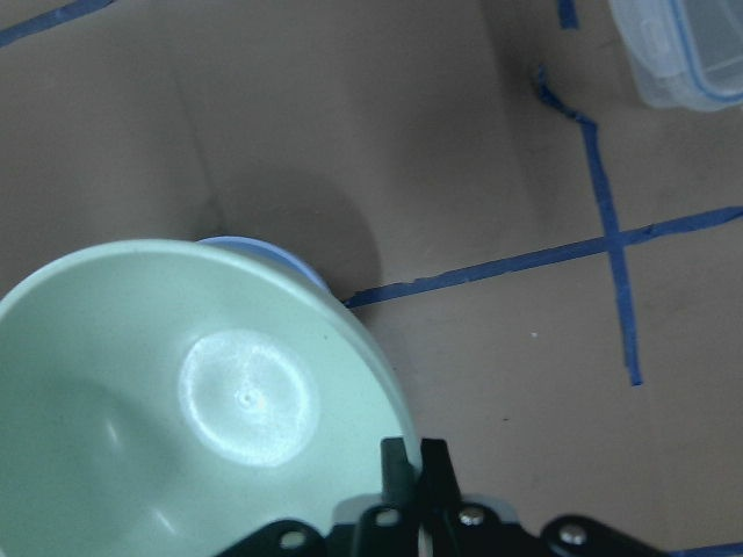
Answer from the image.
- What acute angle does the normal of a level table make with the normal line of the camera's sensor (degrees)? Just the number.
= 15
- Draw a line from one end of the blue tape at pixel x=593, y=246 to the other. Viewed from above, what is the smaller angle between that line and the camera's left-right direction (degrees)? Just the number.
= 15
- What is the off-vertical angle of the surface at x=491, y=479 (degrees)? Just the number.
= 90
